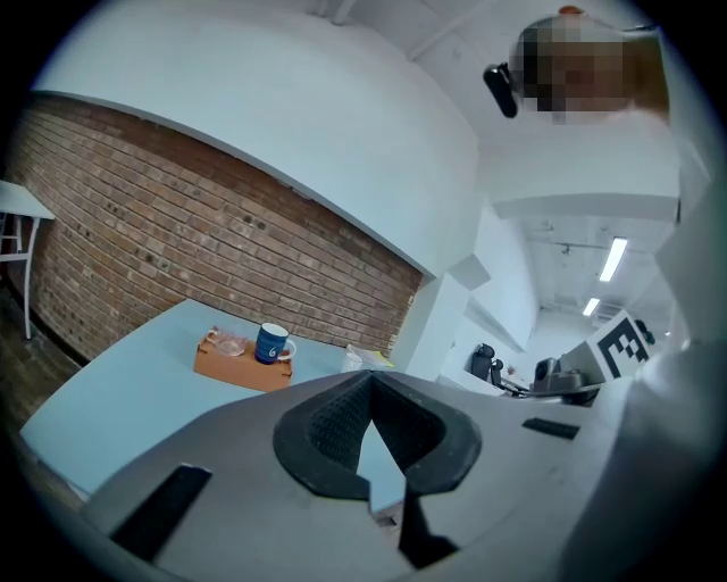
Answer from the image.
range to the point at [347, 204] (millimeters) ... 745
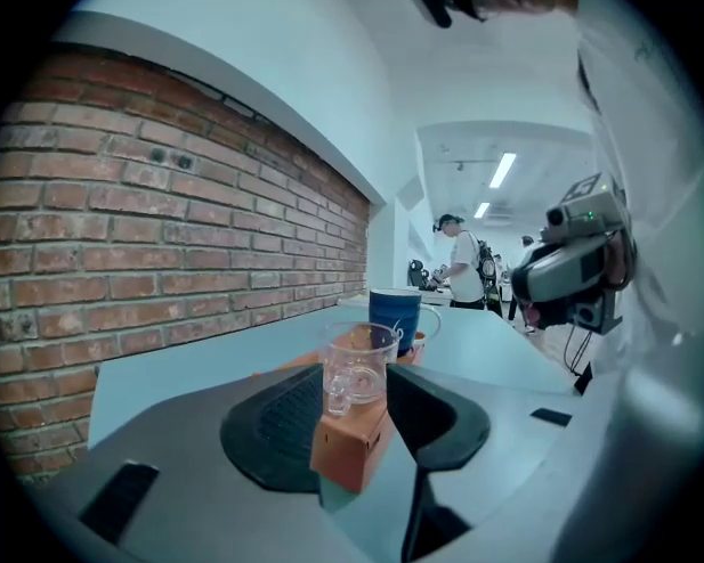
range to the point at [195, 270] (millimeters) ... 335
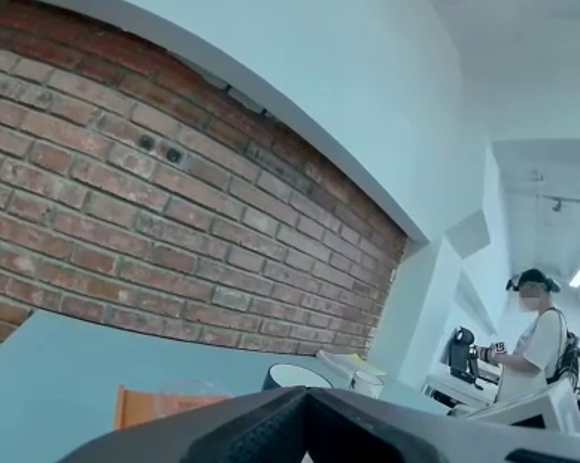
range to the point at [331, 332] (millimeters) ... 823
